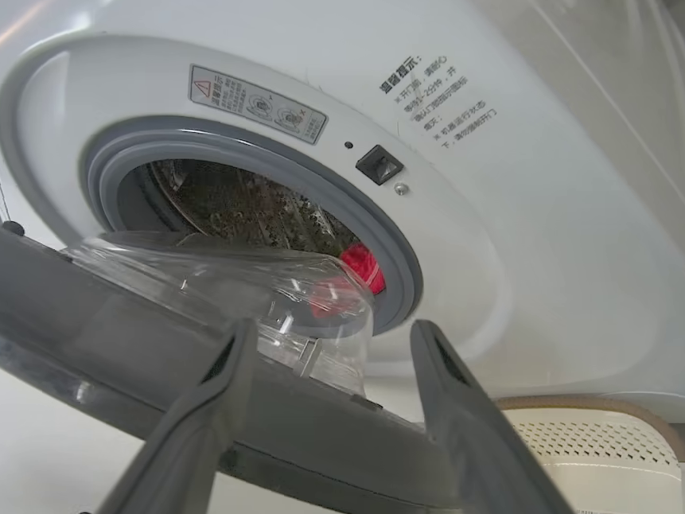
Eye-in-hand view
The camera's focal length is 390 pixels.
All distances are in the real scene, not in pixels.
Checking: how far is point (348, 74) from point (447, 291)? Approximately 21.3 cm.
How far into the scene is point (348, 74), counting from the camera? Depth: 17.7 cm.
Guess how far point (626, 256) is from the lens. Around 22.5 cm.
